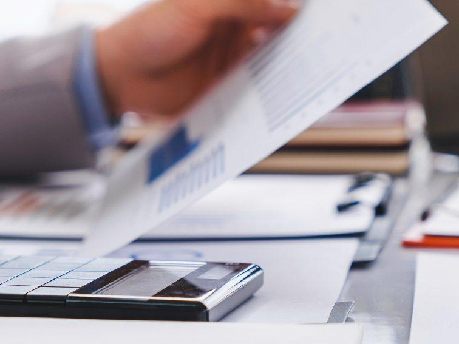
[INFO] the calculator at pixel 50,287 range from camera: 45.4cm
[INFO] the blue shirt cuff at pixel 91,96 camera depth: 81.0cm
